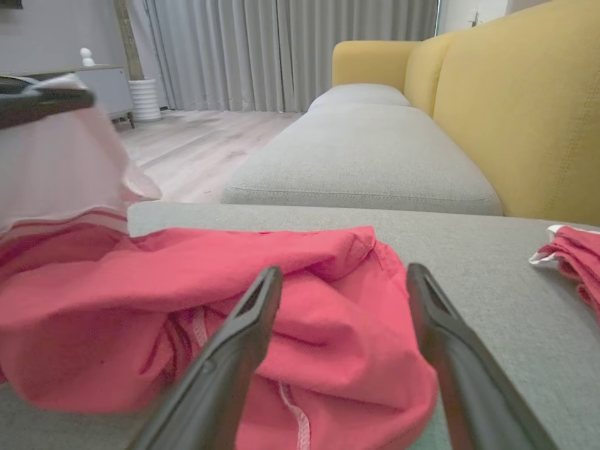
Prompt: How much distance separates the camera from the garment at pixel [202, 306]? Measure in m. Answer in a sentence.
Response: That's 0.162 m.

Prompt: Which sits closer to the camera, the wooden floor at pixel [202, 144] or the spot at pixel [153, 215], in this frame? Tell me briefly.
Response: The spot at pixel [153, 215], it seems.

Prompt: how far is it the wooden floor at pixel [202, 144] to the garment at pixel [202, 306]
Measure in m. Tell me briefly.
Response: About 2.334 m.

Prompt: Compute the depth of the spot at pixel [265, 69] in camera coordinates. Measure in m. Tell me briefly.
Response: 3.417 m, roughly.

Prompt: Which one's further back, the spot at pixel [402, 125] or the spot at pixel [407, 363]? Tell me briefly.
Response: The spot at pixel [402, 125], I'd say.

Prompt: Tell me the distance between the camera and the spot at pixel [122, 427]. Measure in m. Tell me briefly.
Response: Maybe 0.158 m.

Prompt: How far away does the spot at pixel [20, 23] sit from the point where this was shot? Measure in m. Answer in a sentence.
Response: It's 2.230 m away.

